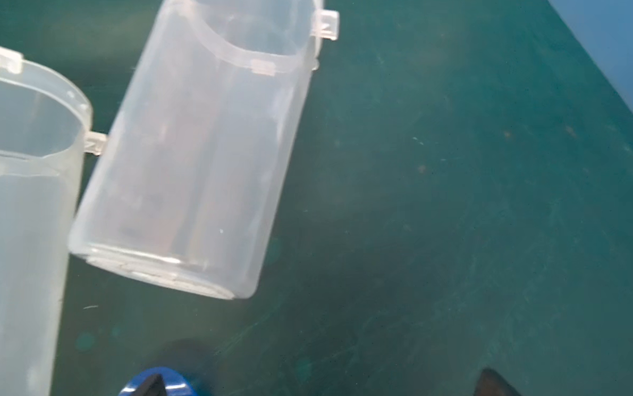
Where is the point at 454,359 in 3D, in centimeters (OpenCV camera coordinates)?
(6.3, 6.8, 16.5)

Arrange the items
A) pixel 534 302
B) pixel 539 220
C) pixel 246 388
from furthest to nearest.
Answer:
pixel 539 220
pixel 534 302
pixel 246 388

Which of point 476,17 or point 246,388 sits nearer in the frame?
point 246,388

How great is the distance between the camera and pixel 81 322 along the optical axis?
0.17 meters

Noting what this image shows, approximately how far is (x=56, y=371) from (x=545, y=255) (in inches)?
9.43

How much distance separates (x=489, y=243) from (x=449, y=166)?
47mm

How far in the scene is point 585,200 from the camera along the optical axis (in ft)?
0.67

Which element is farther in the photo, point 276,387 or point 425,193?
point 425,193

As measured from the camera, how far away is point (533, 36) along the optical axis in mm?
265

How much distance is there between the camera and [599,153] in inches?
8.63

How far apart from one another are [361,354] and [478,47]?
21.4cm

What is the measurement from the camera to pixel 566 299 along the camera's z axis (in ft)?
0.59

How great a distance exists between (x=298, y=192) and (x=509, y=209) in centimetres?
11.8

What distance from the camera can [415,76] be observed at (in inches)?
9.54

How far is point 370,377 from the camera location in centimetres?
16.0

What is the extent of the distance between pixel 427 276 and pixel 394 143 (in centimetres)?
7.7

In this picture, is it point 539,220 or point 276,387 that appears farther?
point 539,220

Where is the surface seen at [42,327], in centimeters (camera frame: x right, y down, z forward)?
(-12.4, 5.5, 16.1)

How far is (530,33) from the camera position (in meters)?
0.27

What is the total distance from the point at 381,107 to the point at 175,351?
0.17m

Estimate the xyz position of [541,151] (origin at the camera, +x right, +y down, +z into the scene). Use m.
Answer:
(0.137, -0.027, 0.219)

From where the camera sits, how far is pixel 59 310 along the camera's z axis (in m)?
0.17

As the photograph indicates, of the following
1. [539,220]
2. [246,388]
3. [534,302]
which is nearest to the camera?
[246,388]
